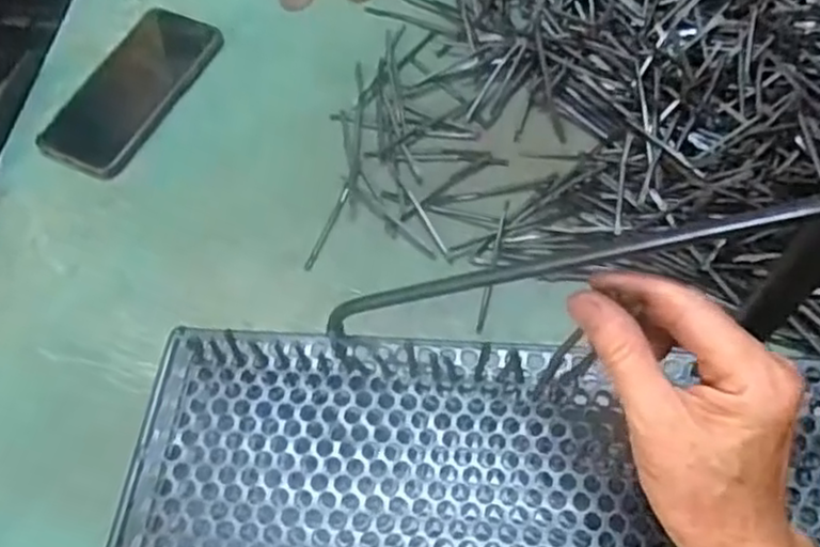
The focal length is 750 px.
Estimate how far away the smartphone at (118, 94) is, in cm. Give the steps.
Edges: (189, 17), (69, 165)
Real span parallel to the image plane ~ 15.6 cm
Apparent span = sqrt((189 - 69)**2 + (165 - 17)**2) = 191 px
Depth = focal length * real span / apparent span = 750 * 15.6 / 191 = 61.3 cm
